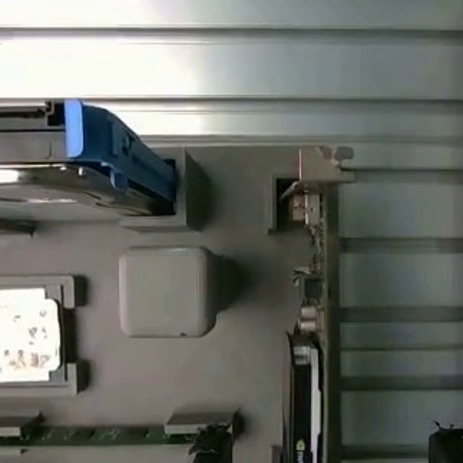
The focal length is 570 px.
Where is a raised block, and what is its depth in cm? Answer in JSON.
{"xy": [168, 290], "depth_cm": 17.6}
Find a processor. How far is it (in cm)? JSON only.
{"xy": [17, 330], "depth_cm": 29.7}
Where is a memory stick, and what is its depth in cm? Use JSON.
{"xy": [86, 432], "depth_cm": 30.4}
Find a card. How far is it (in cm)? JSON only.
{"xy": [304, 412], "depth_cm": 24.2}
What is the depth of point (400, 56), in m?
0.318
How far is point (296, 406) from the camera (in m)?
0.242
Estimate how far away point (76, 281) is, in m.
0.307
